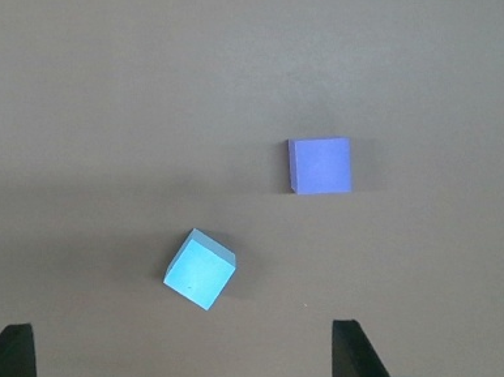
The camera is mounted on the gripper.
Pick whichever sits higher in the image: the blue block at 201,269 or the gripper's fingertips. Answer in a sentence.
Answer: In the image, the blue block at 201,269 appears higher than the gripper's fingertips.
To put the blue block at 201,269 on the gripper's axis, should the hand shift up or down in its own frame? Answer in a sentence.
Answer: It's down in the gripper's frame.
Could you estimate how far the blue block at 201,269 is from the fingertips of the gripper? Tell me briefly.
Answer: Around 15.9 inches to the blue block at 201,269.
